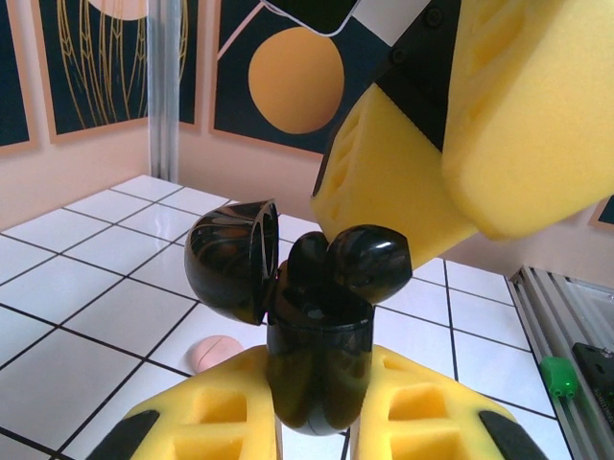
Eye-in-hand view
How wide is the black earbud where the fingers would close on it?
1.8 centimetres.
From where this photo was taken, how far away is the black earbud?
7.5 centimetres.
Please compute the straight-line distance between the black earbud @ column 369, row 256 and the black charging case @ column 317, row 355.
2.1 centimetres.
